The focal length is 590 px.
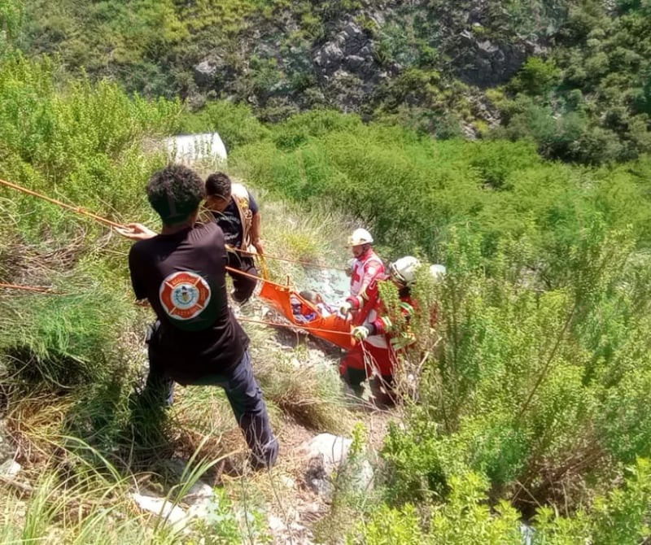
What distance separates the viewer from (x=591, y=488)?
2021 millimetres

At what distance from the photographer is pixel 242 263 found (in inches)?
156

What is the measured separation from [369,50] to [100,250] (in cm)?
2570

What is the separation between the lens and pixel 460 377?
2193mm

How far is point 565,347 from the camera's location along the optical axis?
92.3 inches

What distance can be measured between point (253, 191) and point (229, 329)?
463 centimetres

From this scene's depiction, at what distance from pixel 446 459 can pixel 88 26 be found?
30186mm

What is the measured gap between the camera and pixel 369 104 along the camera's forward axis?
26.1 metres

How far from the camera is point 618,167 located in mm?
14266

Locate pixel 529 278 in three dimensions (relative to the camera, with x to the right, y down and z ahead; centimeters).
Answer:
(104, 3, 301)

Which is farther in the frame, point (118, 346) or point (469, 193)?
point (469, 193)

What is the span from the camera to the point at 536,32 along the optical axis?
26531 millimetres

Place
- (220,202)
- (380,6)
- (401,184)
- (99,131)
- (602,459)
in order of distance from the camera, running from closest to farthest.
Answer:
1. (602,459)
2. (220,202)
3. (99,131)
4. (401,184)
5. (380,6)

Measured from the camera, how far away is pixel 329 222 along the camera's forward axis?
6.89 metres

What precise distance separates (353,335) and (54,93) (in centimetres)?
396

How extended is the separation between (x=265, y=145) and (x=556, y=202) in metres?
6.84

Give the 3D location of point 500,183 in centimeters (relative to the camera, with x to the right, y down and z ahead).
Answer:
(349, -178, 1184)

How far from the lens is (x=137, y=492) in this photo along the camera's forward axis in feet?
7.80

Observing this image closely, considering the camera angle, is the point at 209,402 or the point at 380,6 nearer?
the point at 209,402

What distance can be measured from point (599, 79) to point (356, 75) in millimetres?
10129

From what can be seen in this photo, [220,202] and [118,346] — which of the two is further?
[220,202]

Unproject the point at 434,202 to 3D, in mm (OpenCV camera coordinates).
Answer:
(1410, -896, 7633)

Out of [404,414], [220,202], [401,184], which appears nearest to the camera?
[404,414]
